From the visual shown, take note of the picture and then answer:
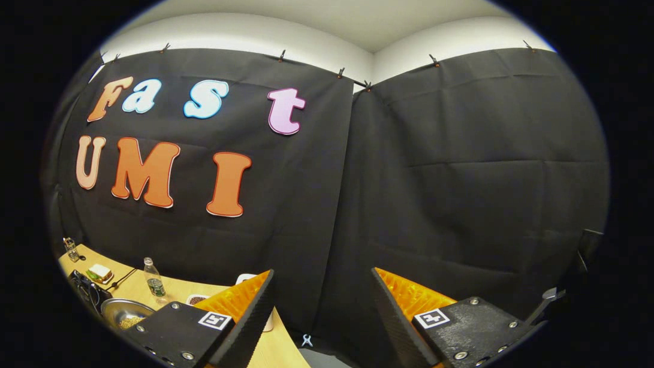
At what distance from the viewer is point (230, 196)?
73.0cm

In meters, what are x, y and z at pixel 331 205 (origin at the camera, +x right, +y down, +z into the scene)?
(0.024, 0.116, 0.937)

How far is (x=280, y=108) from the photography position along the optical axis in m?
0.783

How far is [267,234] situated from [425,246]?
2.154 ft

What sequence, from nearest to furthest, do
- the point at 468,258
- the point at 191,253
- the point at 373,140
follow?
the point at 468,258, the point at 191,253, the point at 373,140

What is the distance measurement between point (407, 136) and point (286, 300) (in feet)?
3.572

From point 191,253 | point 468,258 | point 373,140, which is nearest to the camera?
point 468,258

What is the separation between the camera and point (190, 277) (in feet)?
2.123

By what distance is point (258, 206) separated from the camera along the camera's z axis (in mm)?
794

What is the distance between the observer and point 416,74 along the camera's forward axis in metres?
0.742

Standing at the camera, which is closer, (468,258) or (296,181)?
(468,258)

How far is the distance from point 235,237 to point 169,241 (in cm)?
31.9

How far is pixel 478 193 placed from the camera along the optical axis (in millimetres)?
498

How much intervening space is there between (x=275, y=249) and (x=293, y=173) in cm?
40.3

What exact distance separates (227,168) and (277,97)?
0.403 meters

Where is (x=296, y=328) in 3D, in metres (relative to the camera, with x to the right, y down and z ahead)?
(-0.182, 1.009, 0.900)

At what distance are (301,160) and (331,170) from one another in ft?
0.511

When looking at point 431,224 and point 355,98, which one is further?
point 355,98

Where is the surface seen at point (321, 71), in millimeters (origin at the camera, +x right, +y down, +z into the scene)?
(-22, -650, 847)

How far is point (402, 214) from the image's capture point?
0.719m

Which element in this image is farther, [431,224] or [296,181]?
[296,181]

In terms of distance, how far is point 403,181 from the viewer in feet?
2.450

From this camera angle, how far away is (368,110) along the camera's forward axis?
3.134ft
